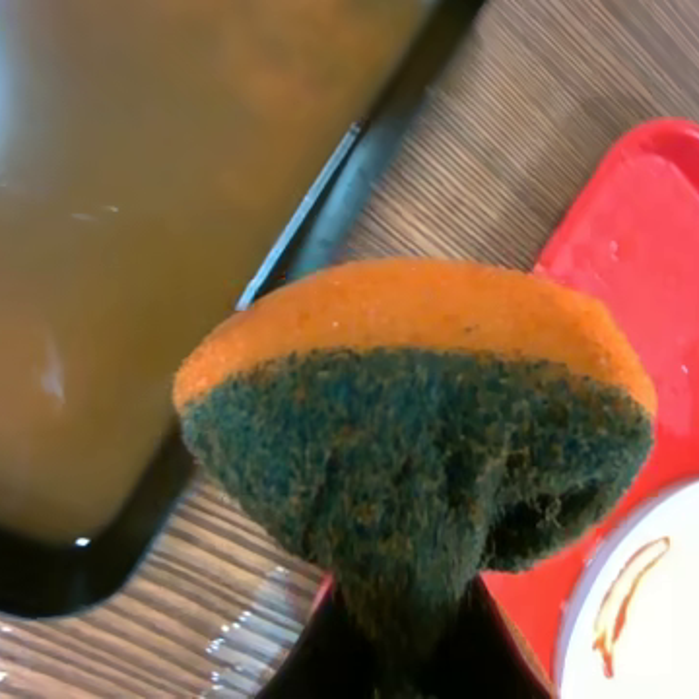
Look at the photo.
(1) In the wrist cam, what up/down offset separates the end effector's pointing axis from the sponge at (416,406)? Use centimeters. Digits only. Positive means down.
Solution: -3.6
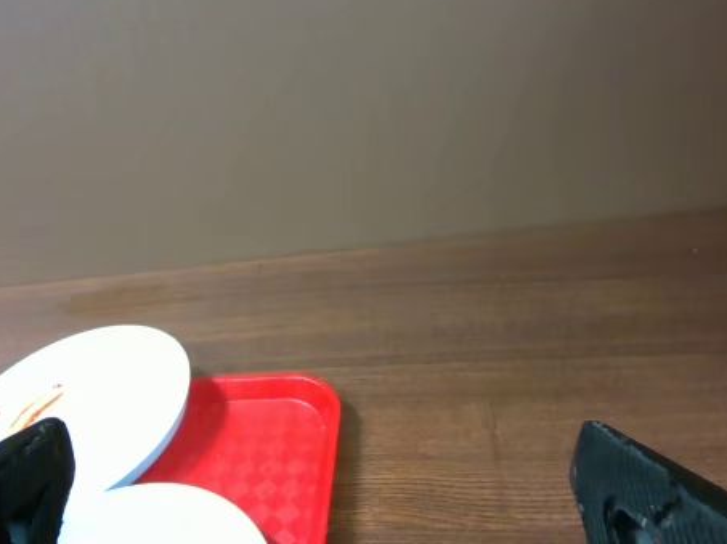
(2) In the wrist cam, what up/down offset separates the end effector's pointing axis from the tray at (251,450)? Use centimeters. Digits only. Use signs: + is down.
Solution: 19.8
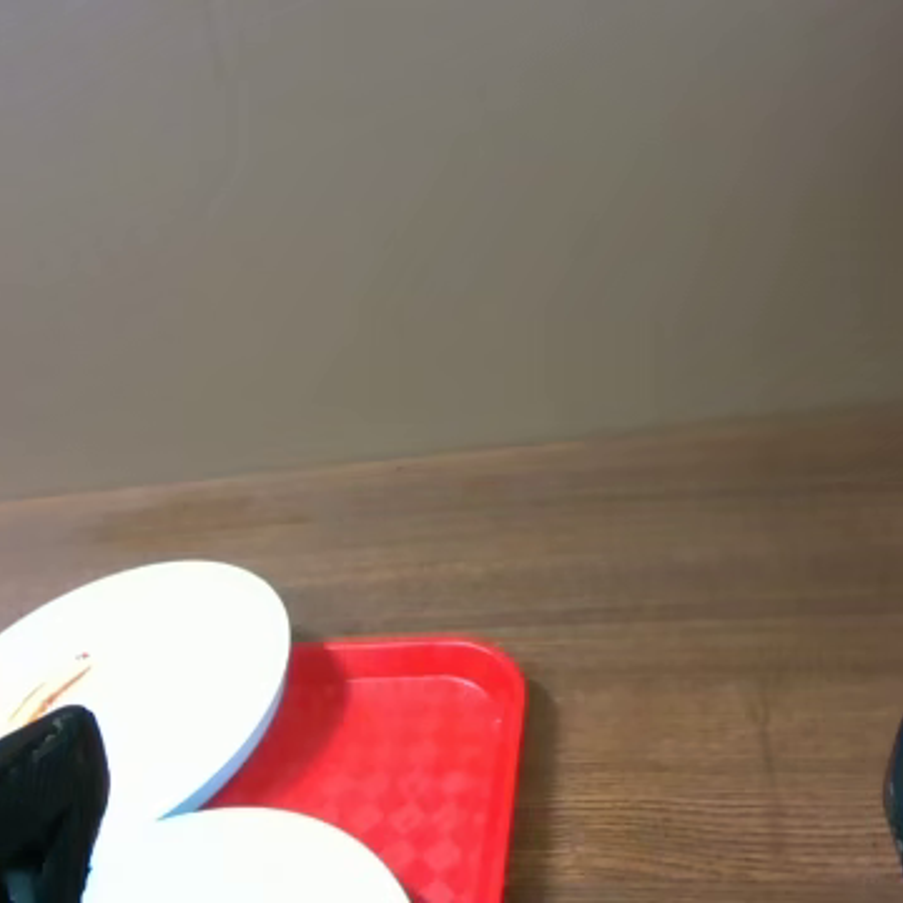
(3) In the wrist cam, what up/down offset separates the end effector's pointing axis from the tray at (390,751)? Use centimeters. Digits only. Use signs: + is down.
Solution: 19.6
